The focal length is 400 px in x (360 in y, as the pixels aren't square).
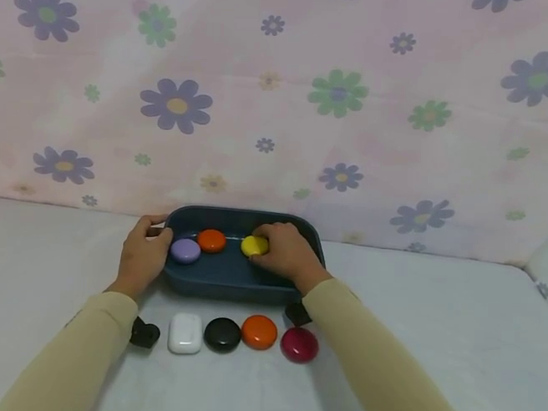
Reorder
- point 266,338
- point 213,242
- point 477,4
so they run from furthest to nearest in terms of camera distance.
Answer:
point 213,242 > point 266,338 > point 477,4

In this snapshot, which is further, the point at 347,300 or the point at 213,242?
the point at 213,242

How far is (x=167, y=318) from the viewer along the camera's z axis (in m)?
0.547

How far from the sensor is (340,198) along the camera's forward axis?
67.5cm

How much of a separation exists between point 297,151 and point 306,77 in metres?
0.131

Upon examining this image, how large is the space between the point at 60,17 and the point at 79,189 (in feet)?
1.079

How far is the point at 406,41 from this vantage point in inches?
18.75

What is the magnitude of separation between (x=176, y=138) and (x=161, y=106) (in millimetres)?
62

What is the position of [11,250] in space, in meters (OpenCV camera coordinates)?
(-0.409, 0.081, 0.582)

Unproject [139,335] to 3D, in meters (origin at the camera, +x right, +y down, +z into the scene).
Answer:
(-0.164, 0.175, 0.483)

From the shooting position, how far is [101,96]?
0.506 m

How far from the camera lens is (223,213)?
2.240ft

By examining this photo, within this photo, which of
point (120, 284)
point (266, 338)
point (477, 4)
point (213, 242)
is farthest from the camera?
point (213, 242)

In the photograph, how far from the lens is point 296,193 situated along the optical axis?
665mm

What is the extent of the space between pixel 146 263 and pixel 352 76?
386 millimetres

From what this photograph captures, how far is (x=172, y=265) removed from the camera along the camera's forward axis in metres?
0.620

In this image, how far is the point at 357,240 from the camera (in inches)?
29.30

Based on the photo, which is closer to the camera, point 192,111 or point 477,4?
point 477,4

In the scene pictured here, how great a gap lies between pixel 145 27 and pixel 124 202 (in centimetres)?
35.1

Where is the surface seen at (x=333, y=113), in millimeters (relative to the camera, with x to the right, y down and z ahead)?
(79, -138, 543)

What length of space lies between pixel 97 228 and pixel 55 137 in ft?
0.603

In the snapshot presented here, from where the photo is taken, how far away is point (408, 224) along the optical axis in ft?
2.363

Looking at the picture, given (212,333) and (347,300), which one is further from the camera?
(212,333)
